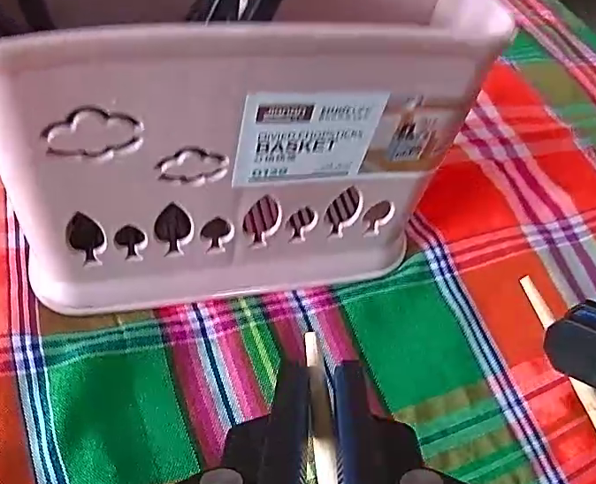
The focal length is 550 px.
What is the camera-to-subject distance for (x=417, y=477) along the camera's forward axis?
0.259 feet

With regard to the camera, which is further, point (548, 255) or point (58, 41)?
point (548, 255)

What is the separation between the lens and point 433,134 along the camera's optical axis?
15.5 centimetres

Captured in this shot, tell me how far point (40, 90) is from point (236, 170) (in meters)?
0.06

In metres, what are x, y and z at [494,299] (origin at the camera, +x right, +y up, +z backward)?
(0.080, -0.024, -0.211)

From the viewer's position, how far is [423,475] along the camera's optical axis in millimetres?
79

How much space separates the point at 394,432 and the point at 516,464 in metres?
0.11

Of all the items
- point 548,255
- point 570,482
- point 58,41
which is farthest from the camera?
point 548,255

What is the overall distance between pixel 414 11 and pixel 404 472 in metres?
0.14

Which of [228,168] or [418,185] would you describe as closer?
[228,168]

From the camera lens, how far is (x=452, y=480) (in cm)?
7.8

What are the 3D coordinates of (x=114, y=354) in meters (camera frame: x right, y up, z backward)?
(-0.060, -0.037, -0.169)

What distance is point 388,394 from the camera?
0.593 feet

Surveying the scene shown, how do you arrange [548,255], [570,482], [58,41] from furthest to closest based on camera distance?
[548,255] > [570,482] > [58,41]

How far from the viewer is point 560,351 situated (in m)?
0.15

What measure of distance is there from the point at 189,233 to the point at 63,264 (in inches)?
1.69

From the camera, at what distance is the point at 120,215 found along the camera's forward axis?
0.15 m

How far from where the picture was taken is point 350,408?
10.0cm

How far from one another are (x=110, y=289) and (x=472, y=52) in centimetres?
13.6

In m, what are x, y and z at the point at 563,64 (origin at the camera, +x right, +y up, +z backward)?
(0.190, 0.128, -0.343)

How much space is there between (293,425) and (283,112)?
0.08 m

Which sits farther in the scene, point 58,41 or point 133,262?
point 133,262

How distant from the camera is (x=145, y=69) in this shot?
0.11 metres
